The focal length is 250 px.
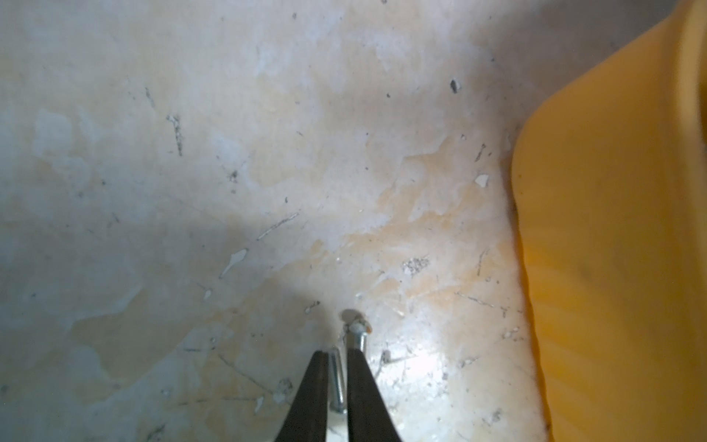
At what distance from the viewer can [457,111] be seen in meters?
0.122

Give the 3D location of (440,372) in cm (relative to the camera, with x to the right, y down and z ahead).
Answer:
(4.2, 6.5, 11.3)

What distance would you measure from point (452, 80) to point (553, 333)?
119 millimetres

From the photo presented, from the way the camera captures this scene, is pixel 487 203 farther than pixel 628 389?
Yes

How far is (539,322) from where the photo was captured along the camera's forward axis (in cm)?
11.4

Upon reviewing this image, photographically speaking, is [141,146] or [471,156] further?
[471,156]

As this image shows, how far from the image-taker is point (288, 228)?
0.351 ft

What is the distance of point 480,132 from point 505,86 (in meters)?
0.028

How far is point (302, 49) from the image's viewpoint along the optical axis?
0.112 m

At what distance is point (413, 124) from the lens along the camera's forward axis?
0.388ft

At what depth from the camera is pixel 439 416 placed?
0.366 feet

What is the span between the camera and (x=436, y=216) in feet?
0.384

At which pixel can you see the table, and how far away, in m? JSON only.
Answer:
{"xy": [191, 190], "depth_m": 0.102}

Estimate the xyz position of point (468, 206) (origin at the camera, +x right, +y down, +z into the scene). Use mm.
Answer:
(59, -6, 120)

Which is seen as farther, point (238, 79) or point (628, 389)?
point (238, 79)

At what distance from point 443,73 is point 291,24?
0.248ft

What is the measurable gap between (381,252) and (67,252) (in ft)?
0.406

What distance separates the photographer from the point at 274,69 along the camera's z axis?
0.110 metres
